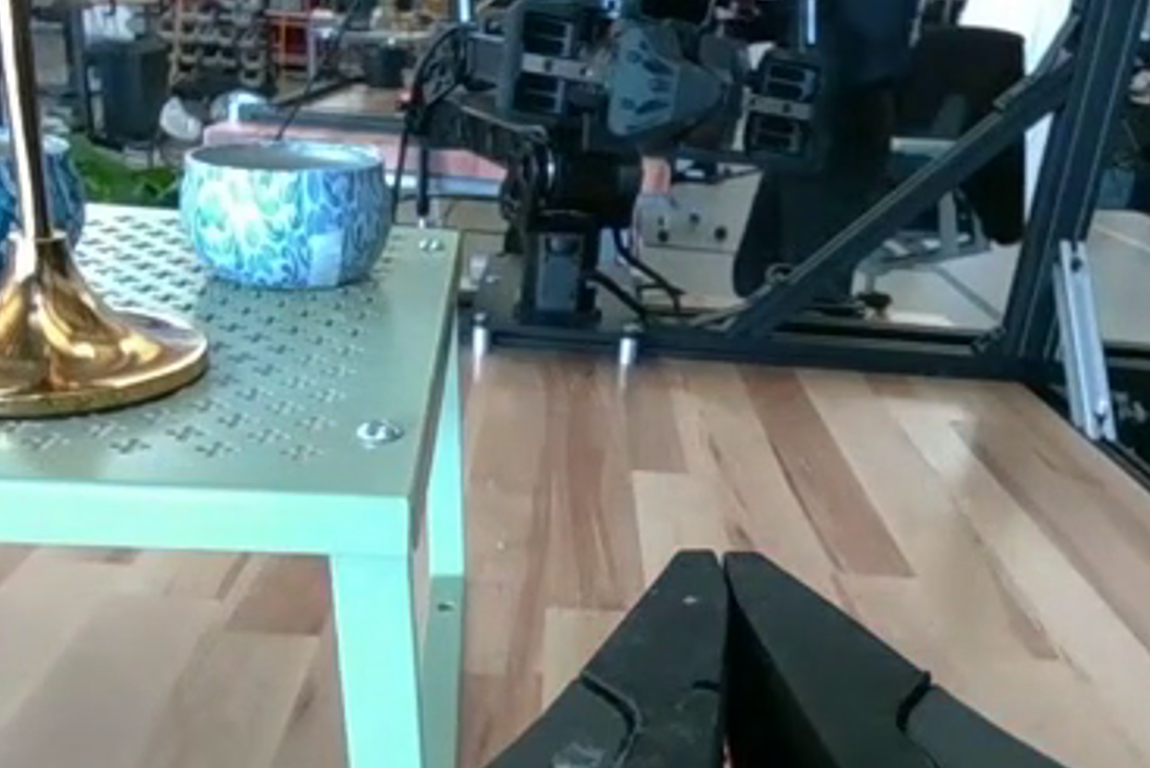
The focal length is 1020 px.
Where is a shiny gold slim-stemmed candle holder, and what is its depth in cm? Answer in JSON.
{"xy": [51, 355], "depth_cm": 20.4}
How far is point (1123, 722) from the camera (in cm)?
39.4
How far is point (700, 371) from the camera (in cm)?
74.1
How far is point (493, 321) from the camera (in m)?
0.747
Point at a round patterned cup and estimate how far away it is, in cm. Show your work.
Position in the image: (283, 199)
Edges: (183, 214), (390, 214)
Size in pixels = 390 - 183 = 207 px
Actual size ≈ 5.9 cm
Distance from the camera = focal length * actual size / size in pixels = 1020 * 5.9 / 207 = 29.1 cm
